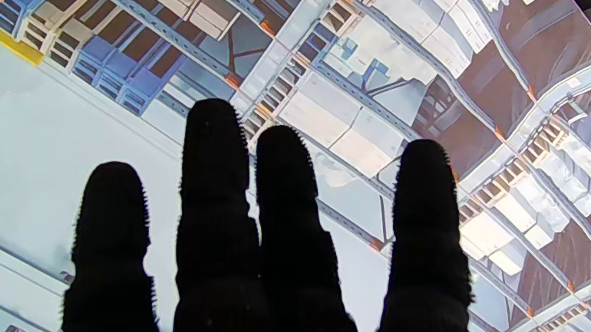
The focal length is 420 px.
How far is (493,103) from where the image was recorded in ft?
2.52

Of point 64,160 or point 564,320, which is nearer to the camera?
point 64,160

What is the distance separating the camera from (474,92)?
0.74 m

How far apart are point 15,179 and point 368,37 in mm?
495

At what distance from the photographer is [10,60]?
1.341ft

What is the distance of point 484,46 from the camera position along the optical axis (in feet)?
2.59

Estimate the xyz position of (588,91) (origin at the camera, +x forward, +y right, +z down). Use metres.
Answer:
(0.992, 0.707, -0.180)

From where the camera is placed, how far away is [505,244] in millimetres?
724

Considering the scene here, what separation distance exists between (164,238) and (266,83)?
225 millimetres

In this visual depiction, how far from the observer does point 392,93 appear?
0.64 meters

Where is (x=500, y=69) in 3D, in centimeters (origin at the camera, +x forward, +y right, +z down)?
(79.8, 39.6, -18.8)

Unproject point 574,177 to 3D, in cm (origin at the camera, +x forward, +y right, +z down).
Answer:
(87.8, 58.9, 2.3)

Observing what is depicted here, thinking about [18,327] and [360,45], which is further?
[360,45]

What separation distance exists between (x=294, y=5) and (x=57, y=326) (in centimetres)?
47.0

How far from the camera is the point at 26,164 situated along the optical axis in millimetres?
401

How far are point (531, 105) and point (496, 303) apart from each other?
0.41 meters

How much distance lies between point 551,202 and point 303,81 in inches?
22.91

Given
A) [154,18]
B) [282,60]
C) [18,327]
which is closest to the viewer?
[18,327]

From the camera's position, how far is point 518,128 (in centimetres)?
79.8

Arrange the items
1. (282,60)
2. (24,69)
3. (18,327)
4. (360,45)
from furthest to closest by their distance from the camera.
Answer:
(360,45), (282,60), (24,69), (18,327)

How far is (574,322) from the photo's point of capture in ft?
2.56

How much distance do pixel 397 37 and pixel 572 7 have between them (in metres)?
0.71

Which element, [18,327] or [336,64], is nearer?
[18,327]
